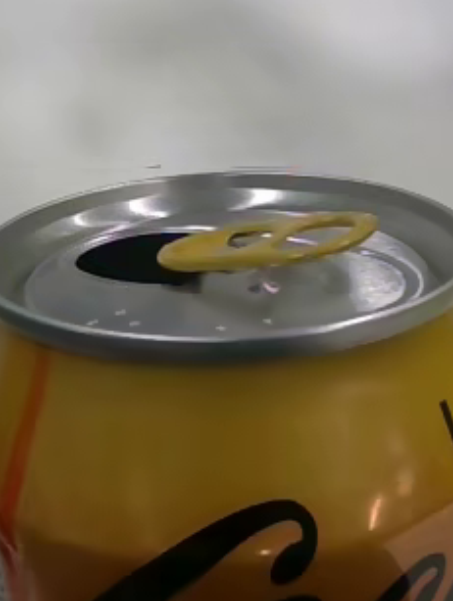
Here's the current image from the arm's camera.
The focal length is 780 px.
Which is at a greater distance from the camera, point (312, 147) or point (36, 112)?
Point (36, 112) is deeper.
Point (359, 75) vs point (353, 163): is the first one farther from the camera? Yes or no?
yes
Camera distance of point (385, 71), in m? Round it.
I'd say 0.51 m.
